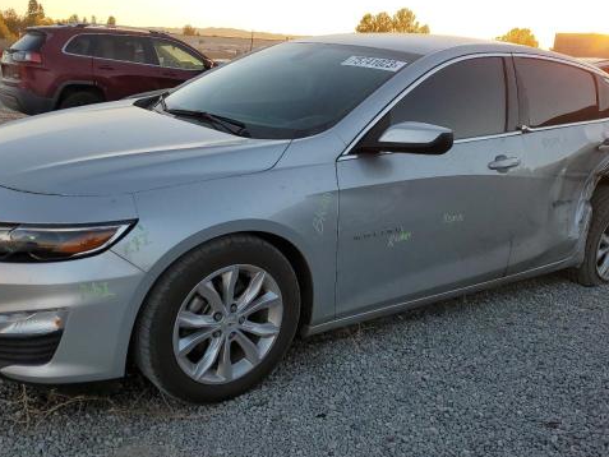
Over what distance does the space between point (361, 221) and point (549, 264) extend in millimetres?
1741

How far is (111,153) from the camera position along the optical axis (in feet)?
9.67

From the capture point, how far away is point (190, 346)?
9.32 feet

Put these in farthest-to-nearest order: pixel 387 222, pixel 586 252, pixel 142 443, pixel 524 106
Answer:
pixel 586 252, pixel 524 106, pixel 387 222, pixel 142 443

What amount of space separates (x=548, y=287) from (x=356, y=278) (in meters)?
2.08

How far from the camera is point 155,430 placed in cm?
282

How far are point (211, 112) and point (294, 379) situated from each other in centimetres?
147

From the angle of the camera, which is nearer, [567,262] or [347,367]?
[347,367]

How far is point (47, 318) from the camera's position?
252cm

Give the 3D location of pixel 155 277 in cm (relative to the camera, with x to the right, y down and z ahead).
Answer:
(-59, 19, 266)

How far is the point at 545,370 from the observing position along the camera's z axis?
3.57m

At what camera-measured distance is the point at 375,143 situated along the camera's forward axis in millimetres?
3241

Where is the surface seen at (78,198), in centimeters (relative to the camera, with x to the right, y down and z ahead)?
(-87, -11, 260)

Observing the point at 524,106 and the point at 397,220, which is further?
the point at 524,106

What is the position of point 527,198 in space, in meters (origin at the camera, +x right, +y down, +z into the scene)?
(1.30, -0.17, 3.98)

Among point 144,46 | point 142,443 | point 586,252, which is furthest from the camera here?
point 144,46

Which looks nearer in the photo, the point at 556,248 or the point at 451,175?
the point at 451,175

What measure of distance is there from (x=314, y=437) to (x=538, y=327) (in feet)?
6.17

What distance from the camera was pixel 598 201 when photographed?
466cm

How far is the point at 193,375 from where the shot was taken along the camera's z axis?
289 centimetres

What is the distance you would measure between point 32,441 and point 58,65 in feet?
25.8

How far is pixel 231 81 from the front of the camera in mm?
4068

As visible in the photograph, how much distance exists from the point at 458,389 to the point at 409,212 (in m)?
0.90
